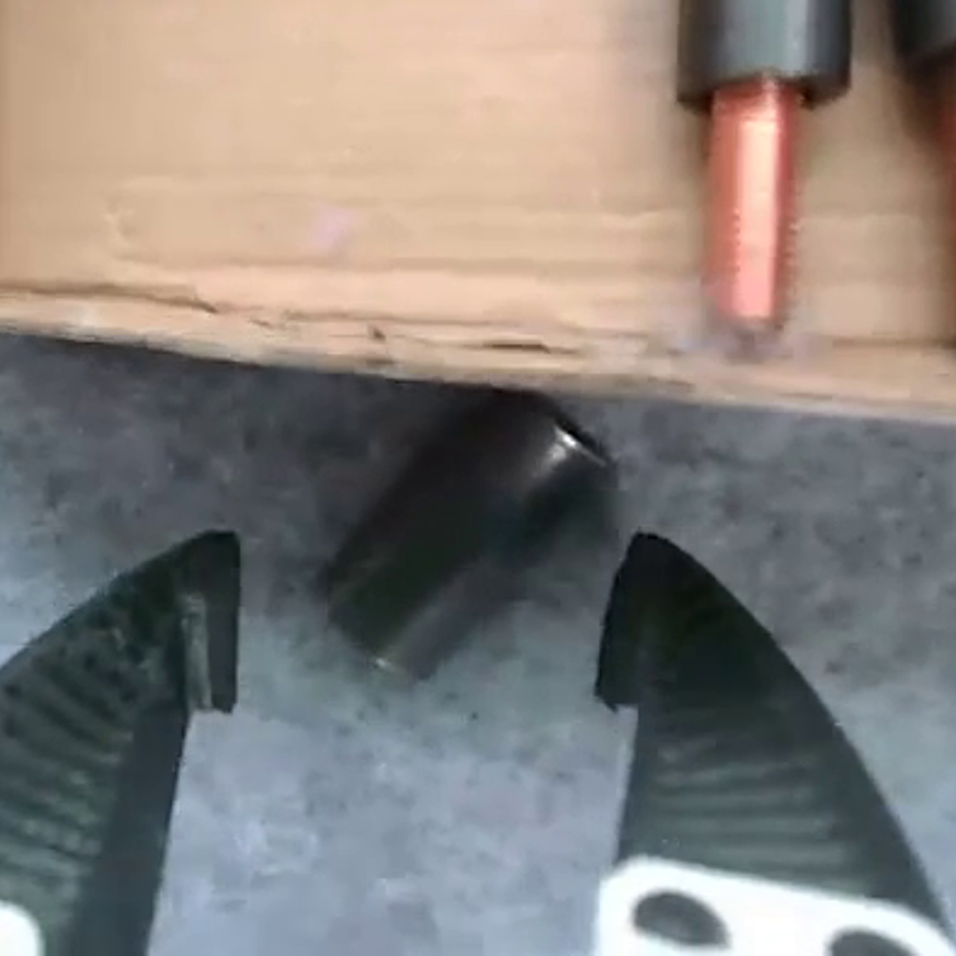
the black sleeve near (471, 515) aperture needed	21 mm
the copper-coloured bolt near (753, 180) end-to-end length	29 mm
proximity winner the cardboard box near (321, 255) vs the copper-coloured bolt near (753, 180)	The copper-coloured bolt
